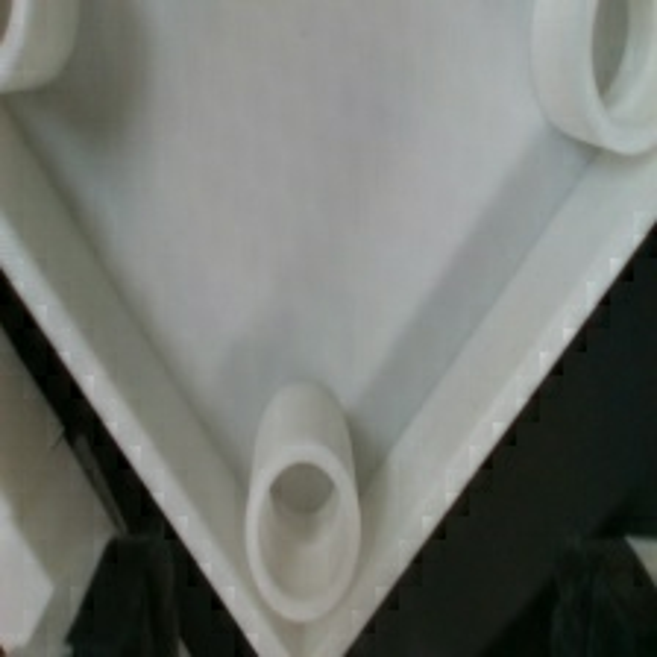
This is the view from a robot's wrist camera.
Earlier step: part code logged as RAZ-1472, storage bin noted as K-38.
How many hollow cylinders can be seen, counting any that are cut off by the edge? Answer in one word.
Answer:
Three
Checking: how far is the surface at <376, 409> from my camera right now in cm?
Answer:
Around 15.4 centimetres.
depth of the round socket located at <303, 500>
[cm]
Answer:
Around 15.9 centimetres.
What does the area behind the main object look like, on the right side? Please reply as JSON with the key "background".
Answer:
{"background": "dark, nearly black"}
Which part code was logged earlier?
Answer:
The part code logged earlier was RAZ-1472.
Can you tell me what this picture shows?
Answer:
It shows a close-up of a white, shallow tray-like piece with raised edges and hollow round posts at its corners, with dark shapes behind it.
